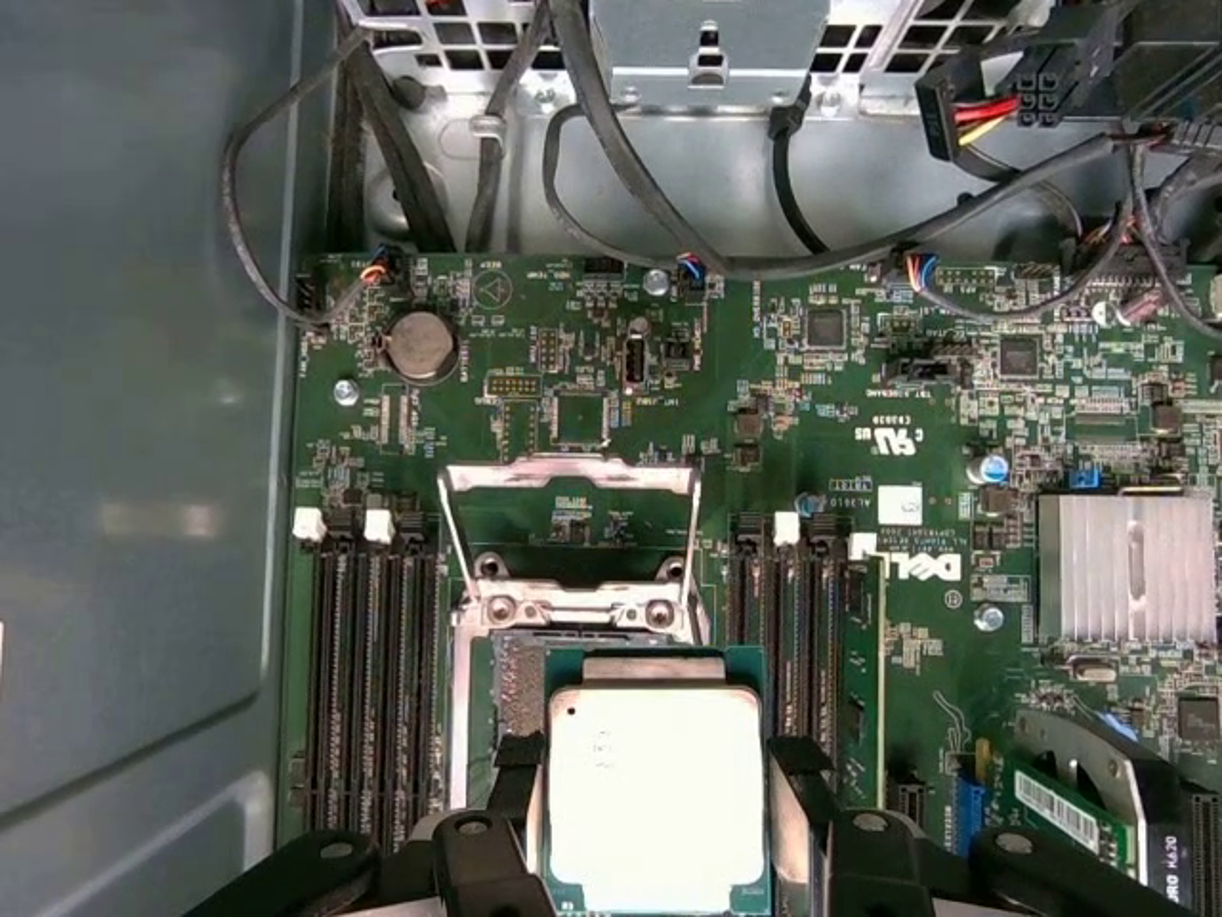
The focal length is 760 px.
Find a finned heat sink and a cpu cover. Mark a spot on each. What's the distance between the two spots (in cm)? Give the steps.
Finned heat sink: pixel (1127, 566), depth: about 21.0 cm
Cpu cover: pixel (568, 501), depth: about 22.8 cm
Offset in the image plane: about 15.9 cm
Depth offset = 22.8 - 21.0 = 1.8 cm
Distance = sqrt(offset in the image plane^2 + depth offset^2) = sqrt(15.9^2 + 1.8^2) = 16.0 cm
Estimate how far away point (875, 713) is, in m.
0.19
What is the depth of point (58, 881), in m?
0.14
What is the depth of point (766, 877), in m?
0.13
